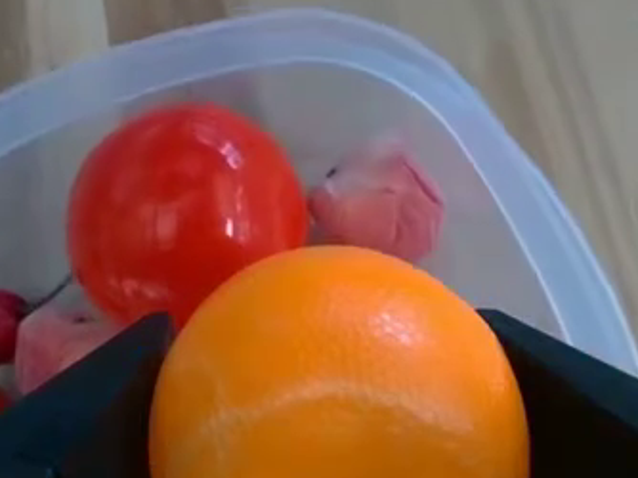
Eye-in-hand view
**If this photo were placed immediately to the right of another photo, would the red ball at column 186, row 203 be closer to the join than to this photo's outer edge?**
yes

**In a top-to-bottom list of what's in the photo, would the orange toy fruit at column 337, row 404 be placed after the red ball at column 186, row 203?**
yes

**If the red ball at column 186, row 203 were moved to exactly where the orange toy fruit at column 337, row 404 is, would it look smaller in the photo?**
no

**If the camera faces along -z, as in OpenGL, which would have the larger z coordinate, the orange toy fruit at column 337, row 404 or the red ball at column 186, row 203?**
the orange toy fruit

**If this photo were turned upside down, would the orange toy fruit at column 337, row 404 show up to the right or left of the red ball at column 186, row 203?**
left

